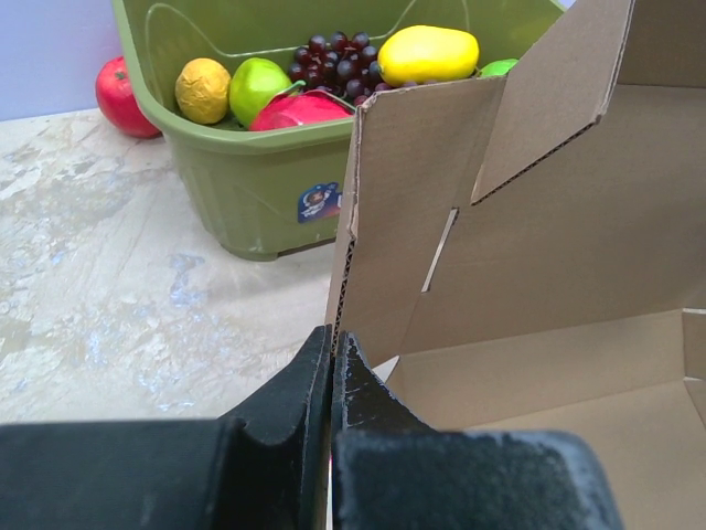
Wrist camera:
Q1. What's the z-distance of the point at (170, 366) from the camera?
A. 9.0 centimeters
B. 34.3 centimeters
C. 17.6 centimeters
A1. B

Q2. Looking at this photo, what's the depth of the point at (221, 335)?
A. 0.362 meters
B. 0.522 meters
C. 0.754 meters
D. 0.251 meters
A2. A

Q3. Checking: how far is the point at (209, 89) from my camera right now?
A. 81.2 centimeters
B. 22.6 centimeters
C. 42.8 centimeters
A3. C

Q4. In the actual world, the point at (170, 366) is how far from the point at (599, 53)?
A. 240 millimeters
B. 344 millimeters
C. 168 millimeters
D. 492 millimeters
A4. B

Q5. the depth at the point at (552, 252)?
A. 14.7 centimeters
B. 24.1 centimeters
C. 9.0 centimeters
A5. B

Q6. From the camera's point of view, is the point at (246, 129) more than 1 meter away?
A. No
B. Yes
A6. A

